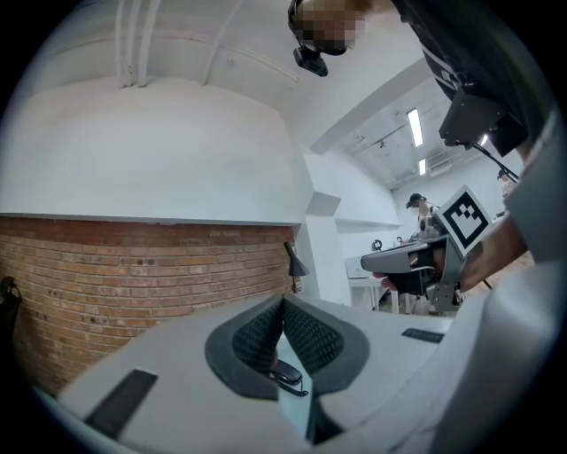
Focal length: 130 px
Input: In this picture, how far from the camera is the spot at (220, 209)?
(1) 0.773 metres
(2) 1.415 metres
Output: 1
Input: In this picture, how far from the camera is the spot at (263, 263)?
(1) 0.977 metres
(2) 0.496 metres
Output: 1
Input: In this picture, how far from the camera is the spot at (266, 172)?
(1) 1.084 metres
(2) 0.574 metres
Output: 1
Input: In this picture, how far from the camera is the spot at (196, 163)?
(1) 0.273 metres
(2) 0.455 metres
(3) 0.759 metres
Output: 3
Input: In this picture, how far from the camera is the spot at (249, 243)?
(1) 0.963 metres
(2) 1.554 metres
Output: 1
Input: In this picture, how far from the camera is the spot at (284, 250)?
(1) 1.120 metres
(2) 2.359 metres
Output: 1
